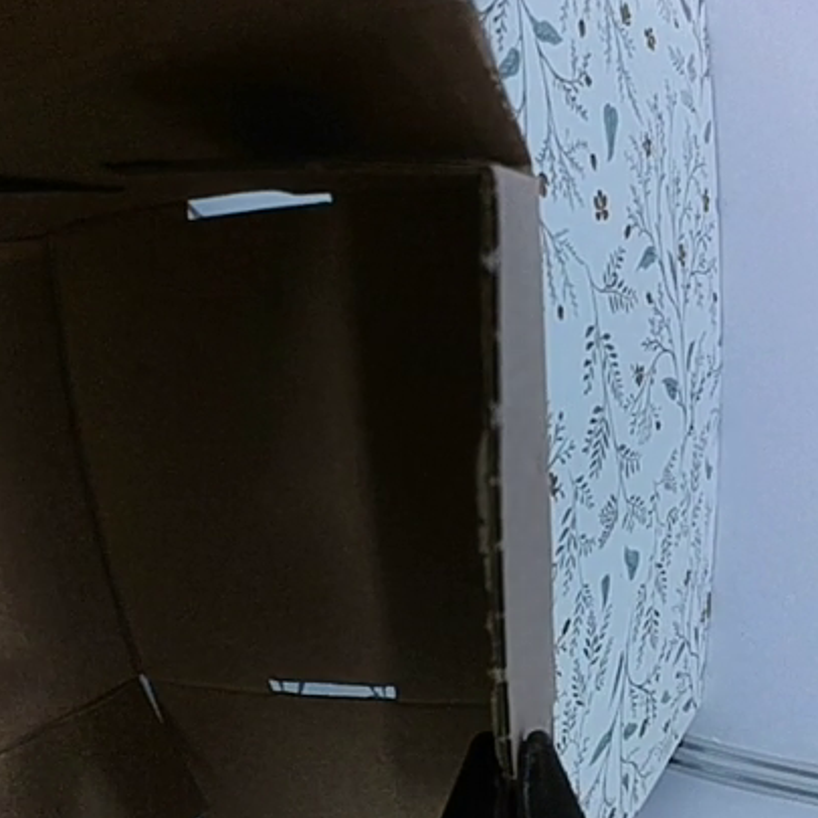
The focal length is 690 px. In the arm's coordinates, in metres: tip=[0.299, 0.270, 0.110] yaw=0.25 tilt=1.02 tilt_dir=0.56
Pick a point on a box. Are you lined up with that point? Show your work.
Box: pixel (205, 544)
Where the gripper would land if it went straight down: (210, 624)
Error right in the image ≈ 0.002 m
Error up in the image ≈ 0.018 m
Image right, in the arm's axes = (cos(yaw), sin(yaw)) = (cos(0.25), sin(0.25)) = (0.969, 0.247)
Image up, in the arm's axes = (-sin(yaw), cos(yaw)) = (-0.247, 0.969)
Move = error right × image right + error up × image up = 0.002 × (0.969, 0.247) + 0.018 × (-0.247, 0.969) = (-0.003, 0.018) m
New position = tip + move = (0.299, 0.270) + (-0.003, 0.018) = (0.296, 0.288) m
Distance to move = √((-0.003)² + 0.018²) = 0.018 m
Lined up (within 0.02 m)? 0.018 < 0.02, so yes
